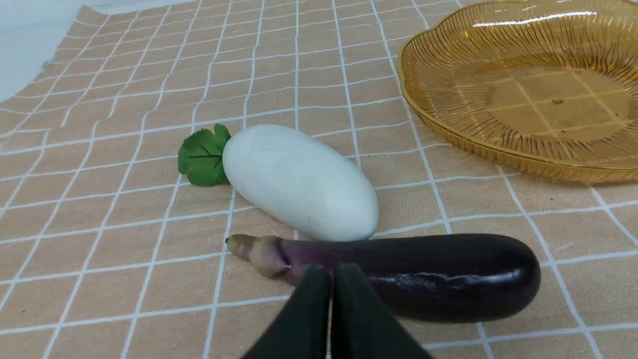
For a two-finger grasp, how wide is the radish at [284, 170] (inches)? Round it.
2 inches
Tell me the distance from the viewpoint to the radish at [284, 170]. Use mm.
274 millimetres
